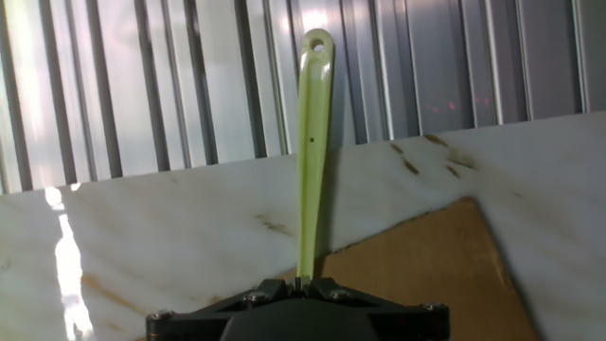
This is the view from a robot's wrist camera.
Guess how far the point at (x=149, y=252) is from the lens. Roughly is fine.
Answer: 349 mm.
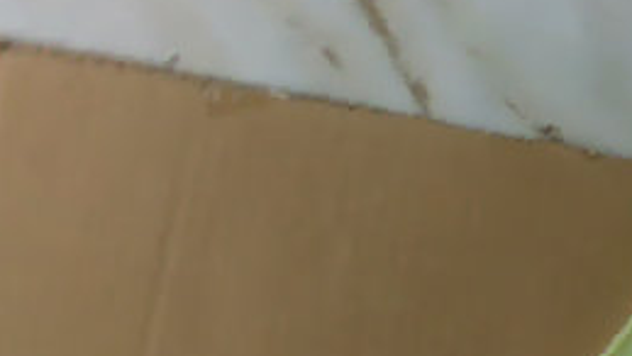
Guess how far the point at (x=398, y=13) is from the lens. Roughly is fine.
Answer: 424 mm.
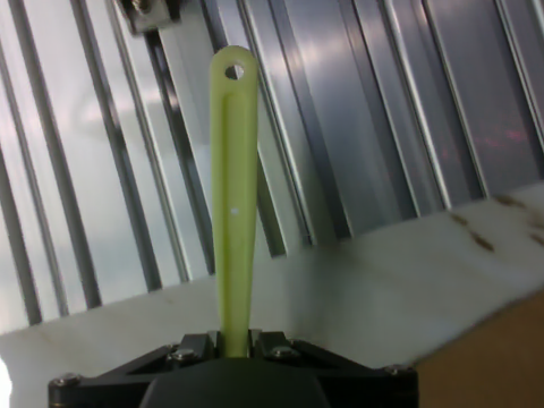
Guess how far the point at (x=113, y=154) is from the lens. Roughly is fine.
Answer: 317 mm.
